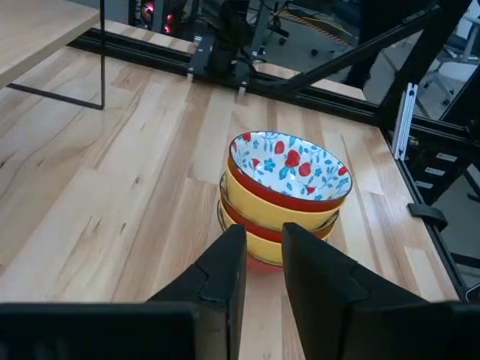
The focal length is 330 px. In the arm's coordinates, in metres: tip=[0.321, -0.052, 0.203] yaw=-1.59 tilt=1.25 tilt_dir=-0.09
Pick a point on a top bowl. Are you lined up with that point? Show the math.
Top bowl: at (300, 175)
Where the gripper would land if it went straight down: below the picture
Gap right in the picture ≈ 0.085 m
Gap up in the picture ≈ 0.212 m
Picture right, in the arm's axes = (cos(yaw), sin(yaw)) = (cos(-1.59), sin(-1.59)) = (-0.019, -1.000)
Picture up, in the arm's axes = (-sin(yaw), cos(yaw)) = (1.000, -0.019)
Move = gap right * picture right + gap up * picture up = 0.085 * (-0.019, -1.000) + 0.212 * (1.000, -0.019) = (0.210, -0.089) m
Goal = tip + move = (0.321, -0.052) + (0.210, -0.089) = (0.531, -0.141) m
Length of the move = sqrt(0.210^2 + (-0.089)^2) = 0.228 m
Lined up (within 0.02 m)? 0.228 >= 0.02, so no
